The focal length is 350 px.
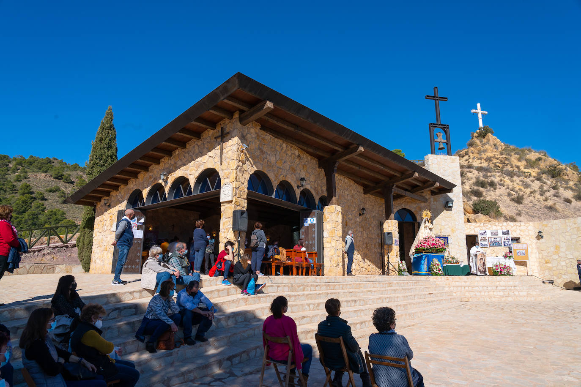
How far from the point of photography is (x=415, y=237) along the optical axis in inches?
681

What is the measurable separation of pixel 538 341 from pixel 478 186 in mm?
28895

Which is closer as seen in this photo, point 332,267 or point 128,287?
point 128,287

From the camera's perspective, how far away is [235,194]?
8.34 meters

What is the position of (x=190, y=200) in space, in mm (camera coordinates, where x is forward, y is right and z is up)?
(9875, -2826, -197)

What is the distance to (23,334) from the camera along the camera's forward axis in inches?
105

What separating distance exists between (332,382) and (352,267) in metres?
10.2

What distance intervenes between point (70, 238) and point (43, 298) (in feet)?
53.3

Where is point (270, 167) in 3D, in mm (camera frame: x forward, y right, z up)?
(9617, -553, 716)

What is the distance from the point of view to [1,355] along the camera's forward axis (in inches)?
96.7

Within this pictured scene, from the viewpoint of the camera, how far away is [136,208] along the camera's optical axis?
478 inches

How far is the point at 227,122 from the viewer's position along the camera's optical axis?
349 inches

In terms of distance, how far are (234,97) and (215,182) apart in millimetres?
2432

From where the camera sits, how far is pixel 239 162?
848 cm

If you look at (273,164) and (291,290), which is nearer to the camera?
(291,290)

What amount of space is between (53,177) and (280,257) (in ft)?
159

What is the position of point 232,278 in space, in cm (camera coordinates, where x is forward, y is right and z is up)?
(679, -112, -166)

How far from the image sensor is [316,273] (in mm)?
10539

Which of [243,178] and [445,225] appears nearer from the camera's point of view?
[243,178]

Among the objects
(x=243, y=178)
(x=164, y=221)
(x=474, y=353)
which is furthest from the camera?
(x=164, y=221)

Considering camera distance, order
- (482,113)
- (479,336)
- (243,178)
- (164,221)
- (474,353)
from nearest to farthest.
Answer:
1. (474,353)
2. (479,336)
3. (243,178)
4. (164,221)
5. (482,113)

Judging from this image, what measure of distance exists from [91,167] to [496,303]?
57.9 ft

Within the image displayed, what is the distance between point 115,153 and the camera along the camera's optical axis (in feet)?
55.9
